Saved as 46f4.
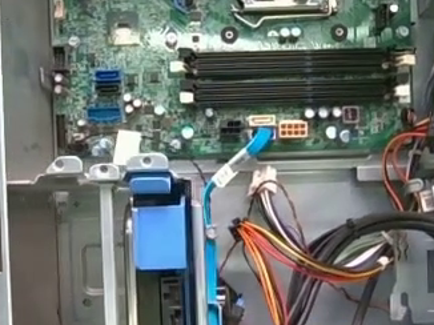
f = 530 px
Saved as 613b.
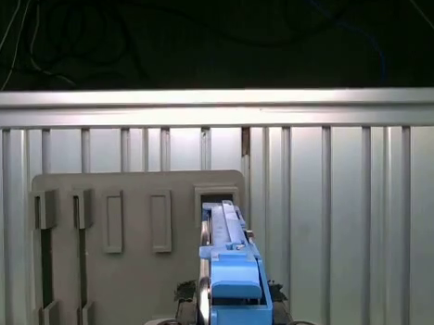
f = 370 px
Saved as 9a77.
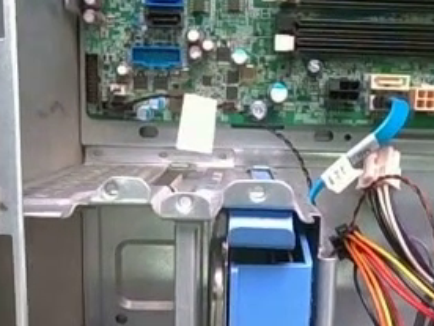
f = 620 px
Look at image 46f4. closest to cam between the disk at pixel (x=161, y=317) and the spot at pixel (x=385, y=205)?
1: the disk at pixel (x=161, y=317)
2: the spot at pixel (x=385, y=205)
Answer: 1
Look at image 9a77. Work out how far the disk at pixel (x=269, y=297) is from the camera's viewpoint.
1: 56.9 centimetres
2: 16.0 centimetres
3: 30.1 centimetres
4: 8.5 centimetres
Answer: 2
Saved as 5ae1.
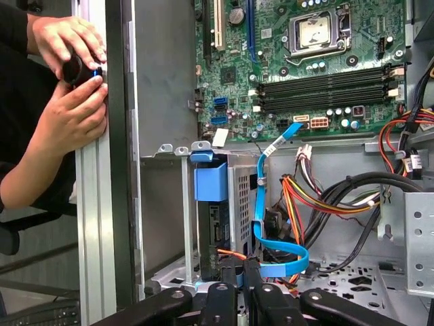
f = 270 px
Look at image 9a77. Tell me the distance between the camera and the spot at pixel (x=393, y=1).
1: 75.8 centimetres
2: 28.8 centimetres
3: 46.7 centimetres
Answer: 2
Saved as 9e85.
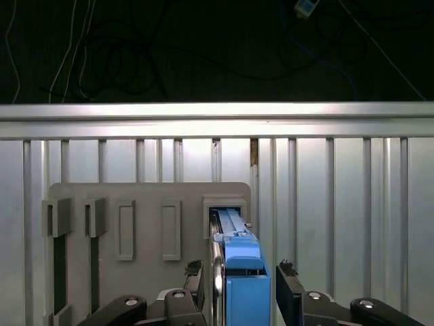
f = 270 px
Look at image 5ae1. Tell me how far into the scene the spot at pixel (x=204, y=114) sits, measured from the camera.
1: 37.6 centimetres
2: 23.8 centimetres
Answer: 1
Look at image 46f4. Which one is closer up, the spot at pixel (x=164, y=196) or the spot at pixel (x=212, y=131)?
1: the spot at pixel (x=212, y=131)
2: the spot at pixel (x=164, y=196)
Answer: 2
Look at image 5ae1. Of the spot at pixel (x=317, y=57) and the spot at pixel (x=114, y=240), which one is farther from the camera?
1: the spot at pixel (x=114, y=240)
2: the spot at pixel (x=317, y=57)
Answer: 2
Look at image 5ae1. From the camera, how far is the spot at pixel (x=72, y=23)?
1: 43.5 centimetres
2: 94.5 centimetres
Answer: 1
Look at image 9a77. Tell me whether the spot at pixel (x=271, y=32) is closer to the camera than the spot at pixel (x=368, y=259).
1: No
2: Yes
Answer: 1
